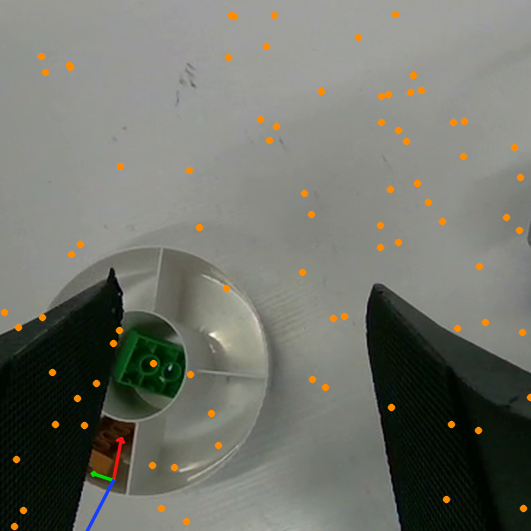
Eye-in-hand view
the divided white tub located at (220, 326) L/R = Left
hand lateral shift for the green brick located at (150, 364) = 7 cm to the left
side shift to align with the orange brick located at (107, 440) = 9 cm to the left
